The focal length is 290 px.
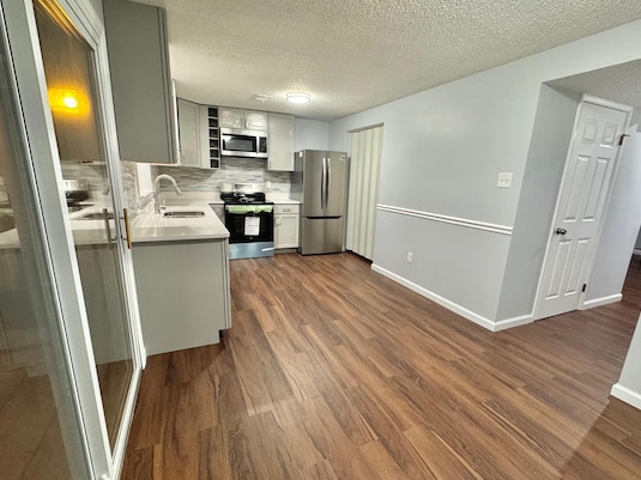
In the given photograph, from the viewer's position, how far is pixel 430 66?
2511mm

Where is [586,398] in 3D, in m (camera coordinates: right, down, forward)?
(1.68, 1.00, 1.79)

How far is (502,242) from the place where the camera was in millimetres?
2466

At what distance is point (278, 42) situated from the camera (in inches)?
87.0

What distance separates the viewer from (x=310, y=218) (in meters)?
4.77

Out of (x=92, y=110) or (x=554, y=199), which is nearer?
(x=92, y=110)

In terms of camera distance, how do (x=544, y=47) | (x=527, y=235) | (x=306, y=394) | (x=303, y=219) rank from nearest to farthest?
1. (x=306, y=394)
2. (x=544, y=47)
3. (x=527, y=235)
4. (x=303, y=219)

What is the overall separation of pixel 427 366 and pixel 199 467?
151 centimetres

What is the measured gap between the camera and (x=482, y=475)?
4.16ft

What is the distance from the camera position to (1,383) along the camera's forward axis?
0.69 metres

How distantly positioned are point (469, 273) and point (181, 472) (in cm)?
263

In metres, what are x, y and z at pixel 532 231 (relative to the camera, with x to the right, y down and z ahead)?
(1.82, -0.07, 2.50)

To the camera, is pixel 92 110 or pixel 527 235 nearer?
pixel 92 110

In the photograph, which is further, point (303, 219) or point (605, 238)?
point (303, 219)

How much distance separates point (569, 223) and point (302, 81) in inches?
115

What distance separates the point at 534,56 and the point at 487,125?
0.53 m

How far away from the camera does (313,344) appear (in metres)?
2.28

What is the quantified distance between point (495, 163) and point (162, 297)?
9.27ft

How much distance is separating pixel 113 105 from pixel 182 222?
1.02 meters

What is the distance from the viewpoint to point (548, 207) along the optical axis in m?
2.52

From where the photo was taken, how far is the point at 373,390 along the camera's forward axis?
1.79m

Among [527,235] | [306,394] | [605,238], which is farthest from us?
[605,238]

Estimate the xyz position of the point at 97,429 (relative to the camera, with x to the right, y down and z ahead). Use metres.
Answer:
(-0.82, 0.70, 1.07)
